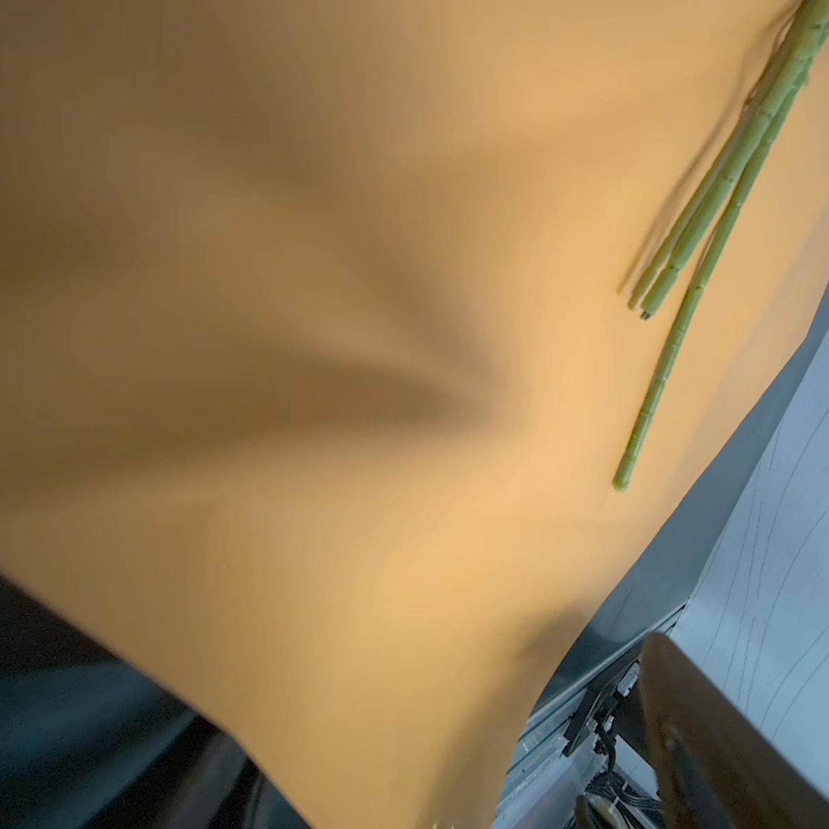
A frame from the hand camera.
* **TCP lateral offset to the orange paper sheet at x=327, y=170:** left 1.9 cm
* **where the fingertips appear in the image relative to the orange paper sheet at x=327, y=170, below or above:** below
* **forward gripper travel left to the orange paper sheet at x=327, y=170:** 1.1 cm
